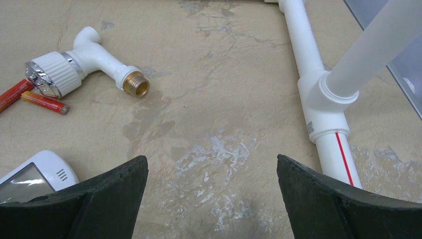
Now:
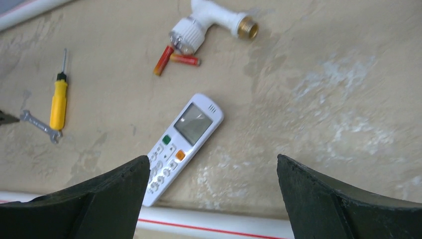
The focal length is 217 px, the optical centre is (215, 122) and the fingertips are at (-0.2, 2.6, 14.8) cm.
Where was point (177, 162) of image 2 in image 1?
out of view
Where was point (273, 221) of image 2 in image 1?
out of view
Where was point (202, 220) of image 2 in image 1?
out of view
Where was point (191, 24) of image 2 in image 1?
[63, 61]
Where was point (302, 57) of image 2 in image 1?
[191, 127]
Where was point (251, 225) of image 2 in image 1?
out of view
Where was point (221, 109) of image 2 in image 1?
[76, 177]
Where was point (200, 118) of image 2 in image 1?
[37, 185]
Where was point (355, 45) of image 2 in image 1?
[240, 125]
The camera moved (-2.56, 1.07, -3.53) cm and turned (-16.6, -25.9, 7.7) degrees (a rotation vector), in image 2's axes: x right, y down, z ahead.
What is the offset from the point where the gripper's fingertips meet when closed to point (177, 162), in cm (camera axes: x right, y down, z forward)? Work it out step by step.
In image 1: out of view, so can't triangulate
Estimated depth ≈ 23.8 cm
Right of the camera = (x - centre x) * depth / focal length = (177 - 215) * 23.8 / 217 = -4.2 cm
Down from the camera = (y - centre y) * depth / focal length = (162 - 122) * 23.8 / 217 = 4.4 cm
Offset = (right, down, depth) - fingertips = (-4.2, 4.4, 23.8) - (-0.2, 2.6, 14.8) = (-4.0, 1.8, 9.0) cm
Between the fingers? no
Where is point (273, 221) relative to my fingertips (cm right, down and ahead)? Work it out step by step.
In image 1: out of view, so can't triangulate
Estimated depth ≈ 19.4 cm
Right of the camera ≈ 5.3 cm
Down from the camera ≈ 9.0 cm
Offset = (right, down, depth) - fingertips = (5.3, 9.0, 19.4) - (-0.2, 2.6, 14.8) = (5.5, 6.4, 4.6) cm
Between the fingers? no
